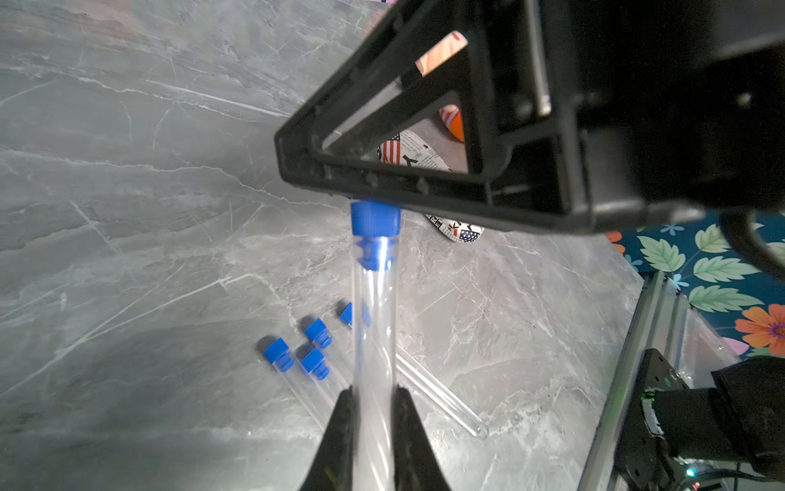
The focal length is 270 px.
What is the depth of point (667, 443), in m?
0.299
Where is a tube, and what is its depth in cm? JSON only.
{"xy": [374, 219], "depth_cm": 8.1}
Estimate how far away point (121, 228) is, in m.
0.204
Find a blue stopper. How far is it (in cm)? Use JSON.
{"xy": [276, 353], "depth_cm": 19.7}
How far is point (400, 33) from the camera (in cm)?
6.4
